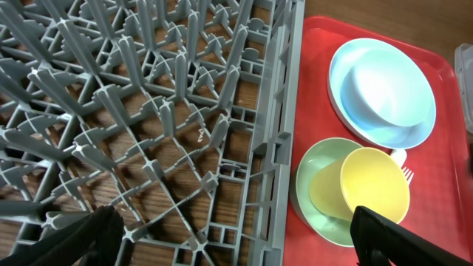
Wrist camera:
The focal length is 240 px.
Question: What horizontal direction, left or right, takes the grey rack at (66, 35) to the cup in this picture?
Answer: right

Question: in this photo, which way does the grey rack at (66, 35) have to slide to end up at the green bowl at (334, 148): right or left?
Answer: right

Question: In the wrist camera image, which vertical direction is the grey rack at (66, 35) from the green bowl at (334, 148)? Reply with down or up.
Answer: up

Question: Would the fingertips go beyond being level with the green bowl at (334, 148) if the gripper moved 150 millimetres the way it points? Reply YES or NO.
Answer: NO

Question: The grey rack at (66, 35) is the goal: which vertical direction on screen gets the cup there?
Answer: up

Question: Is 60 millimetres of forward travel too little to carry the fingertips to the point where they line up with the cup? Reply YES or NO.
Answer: YES

